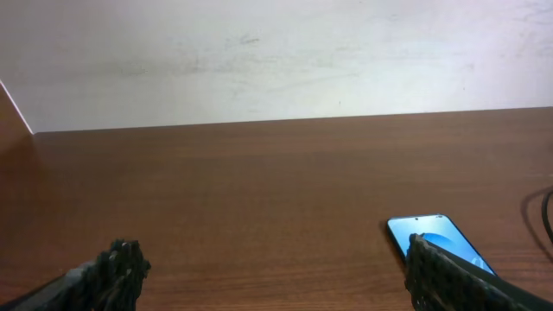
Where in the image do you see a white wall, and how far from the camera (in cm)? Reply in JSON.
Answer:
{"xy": [276, 52], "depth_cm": 55.3}

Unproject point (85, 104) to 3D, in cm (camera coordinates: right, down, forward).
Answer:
(-41.7, -11.1, 60.3)

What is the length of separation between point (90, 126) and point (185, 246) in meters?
0.471

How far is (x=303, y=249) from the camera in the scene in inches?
12.27

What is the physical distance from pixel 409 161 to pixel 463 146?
0.118 meters

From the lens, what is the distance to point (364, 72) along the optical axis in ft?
1.880

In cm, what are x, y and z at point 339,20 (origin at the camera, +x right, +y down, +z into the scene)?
(11.6, -25.5, 52.4)

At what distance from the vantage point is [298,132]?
1.852ft

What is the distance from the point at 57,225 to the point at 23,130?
1.282 ft

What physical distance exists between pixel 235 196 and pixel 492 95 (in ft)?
1.936

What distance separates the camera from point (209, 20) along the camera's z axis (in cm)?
52.3

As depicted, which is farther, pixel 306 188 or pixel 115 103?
pixel 115 103

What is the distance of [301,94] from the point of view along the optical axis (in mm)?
596

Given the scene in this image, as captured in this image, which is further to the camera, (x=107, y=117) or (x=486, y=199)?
(x=107, y=117)

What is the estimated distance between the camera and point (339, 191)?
1.302ft

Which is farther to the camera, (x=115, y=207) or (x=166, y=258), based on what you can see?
(x=115, y=207)

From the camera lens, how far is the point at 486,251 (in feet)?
0.969

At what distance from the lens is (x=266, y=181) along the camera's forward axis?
42.6 cm
